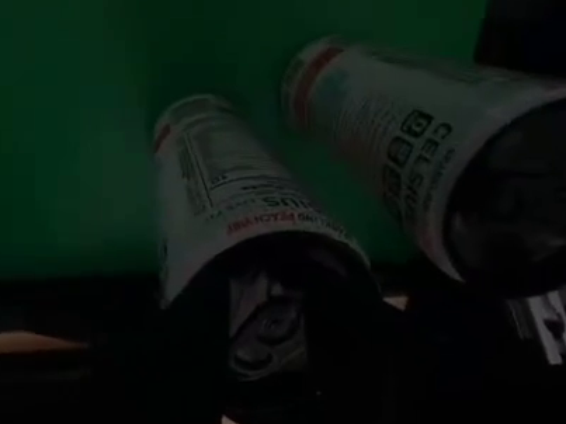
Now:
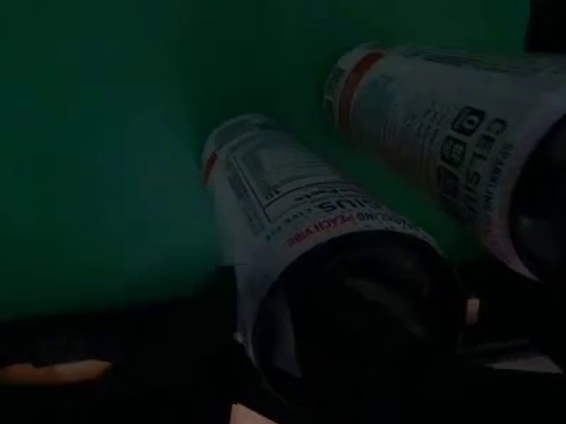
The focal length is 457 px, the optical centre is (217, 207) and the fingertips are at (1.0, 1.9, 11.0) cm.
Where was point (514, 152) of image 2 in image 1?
[456, 157]
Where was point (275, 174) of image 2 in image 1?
[226, 160]
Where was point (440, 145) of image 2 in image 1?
[388, 144]
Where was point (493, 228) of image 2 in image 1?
[429, 228]
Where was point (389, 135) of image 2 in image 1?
[341, 130]
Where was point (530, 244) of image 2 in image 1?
[459, 247]
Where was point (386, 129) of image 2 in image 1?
[339, 124]
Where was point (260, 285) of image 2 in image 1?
[192, 263]
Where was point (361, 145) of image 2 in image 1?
[314, 138]
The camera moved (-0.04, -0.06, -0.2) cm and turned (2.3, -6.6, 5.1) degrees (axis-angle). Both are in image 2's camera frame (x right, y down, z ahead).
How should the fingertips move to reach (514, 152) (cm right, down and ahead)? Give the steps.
Same point in image 1: (456, 157)
Lens distortion: small
With the camera's turn undone = (456, 157) rotated by (-2.3, 6.6, -5.1) degrees = (521, 148)
Parallax in x = 521 − 514 = 7 px, too small to triangulate
Estimated depth ≈ 10.4 cm
Right of the camera = (x − centre x) × depth / focal length = (514 − 217) × 10.4 / 457 = 6.8 cm
Down from the camera = (y − centre y) × depth / focal length = (152 − 207) × 10.4 / 457 = -1.3 cm
From the fingertips = (right, down, depth) − fingertips = (6.8, -1.3, 10.4) − (1.0, 1.9, 11.0) = (5.8, -3.2, -0.6) cm
Between the fingers? no
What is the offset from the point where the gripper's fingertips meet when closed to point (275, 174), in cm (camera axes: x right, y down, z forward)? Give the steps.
Same point in image 1: (226, 160)
Lens distortion: small
With the camera's turn undone = (226, 160) rotated by (-2.3, 6.6, -5.1) degrees = (275, 175)
Parallax in y = 175 − 174 = 1 px, too small to triangulate
Estimated depth ≈ 14.0 cm
Right of the camera = (x − centre x) × depth / focal length = (275 − 217) × 14.0 / 457 = 1.8 cm
Down from the camera = (y − centre y) × depth / focal length = (174 − 207) × 14.0 / 457 = -1.0 cm
From the fingertips = (right, down, depth) − fingertips = (1.8, -1.0, 14.0) − (1.0, 1.9, 11.0) = (0.8, -2.9, 3.0) cm
Between the fingers? no
